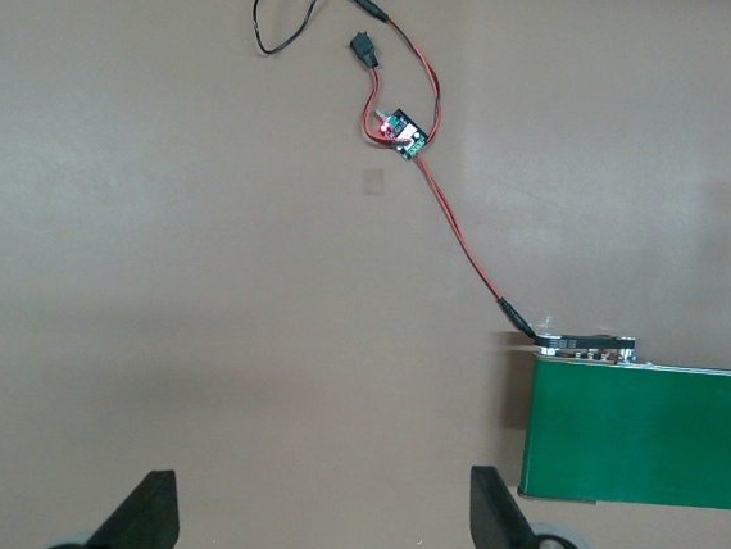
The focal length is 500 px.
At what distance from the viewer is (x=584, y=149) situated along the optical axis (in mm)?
577

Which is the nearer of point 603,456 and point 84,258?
point 603,456

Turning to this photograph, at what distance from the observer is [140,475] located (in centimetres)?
58.1

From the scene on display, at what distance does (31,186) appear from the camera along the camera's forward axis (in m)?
0.56

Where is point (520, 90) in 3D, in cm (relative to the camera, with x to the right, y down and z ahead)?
(17.5, -20.9, 57.2)

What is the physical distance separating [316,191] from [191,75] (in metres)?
0.19

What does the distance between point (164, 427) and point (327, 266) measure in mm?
273

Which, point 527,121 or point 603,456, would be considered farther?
point 527,121

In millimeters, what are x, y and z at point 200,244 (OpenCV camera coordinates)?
(-190, -34, 569)

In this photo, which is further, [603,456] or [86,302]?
[86,302]

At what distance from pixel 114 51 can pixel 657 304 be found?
0.69m

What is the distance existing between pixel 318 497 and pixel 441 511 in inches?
5.95

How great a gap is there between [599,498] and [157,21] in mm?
711

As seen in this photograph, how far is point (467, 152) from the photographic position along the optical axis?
574 mm

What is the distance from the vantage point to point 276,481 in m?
0.59

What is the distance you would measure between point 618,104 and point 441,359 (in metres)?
0.36

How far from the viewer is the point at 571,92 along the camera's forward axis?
573mm

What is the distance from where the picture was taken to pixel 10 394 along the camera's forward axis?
22.44 inches

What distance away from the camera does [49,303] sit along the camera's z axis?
0.57 meters

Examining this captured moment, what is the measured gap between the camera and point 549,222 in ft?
1.91

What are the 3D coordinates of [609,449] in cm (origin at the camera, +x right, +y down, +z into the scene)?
(26.1, 18.7, 52.4)
